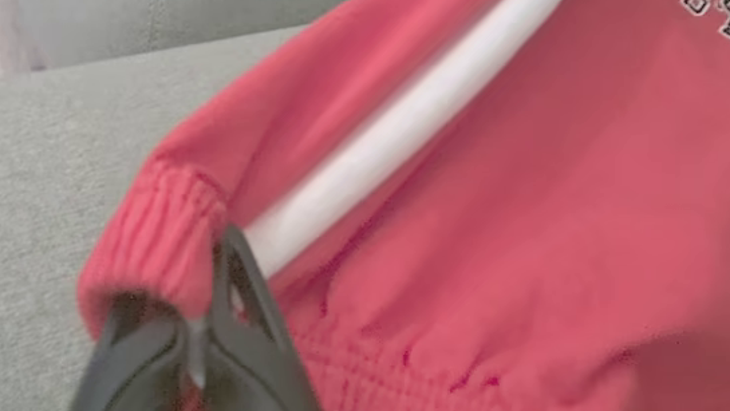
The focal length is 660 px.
How far is point (466, 316) from me, looking through this camera?
A) 14.2 cm
B) 8.7 cm
A
What depth would a depth sensor at the camera report for point (14, 379)?
A) 15.8 cm
B) 9.2 cm
A
i need the depth for point (335, 168)
A) 26.3 cm
B) 3.2 cm
C) 6.5 cm
D) 13.0 cm
D
Checking: how far is point (306, 168) from my camera right now?
A) 19.0 cm
B) 13.0 cm
B
For my depth test, please say which of point (482, 273) and point (268, 244) is the farther object.
A) point (482, 273)
B) point (268, 244)
A
How far is point (268, 244) away from point (14, 379)?
A) 9.3 cm
B) 13.7 cm
A
Compute the norm of the vector from point (306, 168) to point (369, 212). Measure in centimetres.
1.7 cm.
depth of point (369, 212)
A) 6.5 cm
B) 63.5 cm
C) 29.7 cm
D) 13.9 cm
D
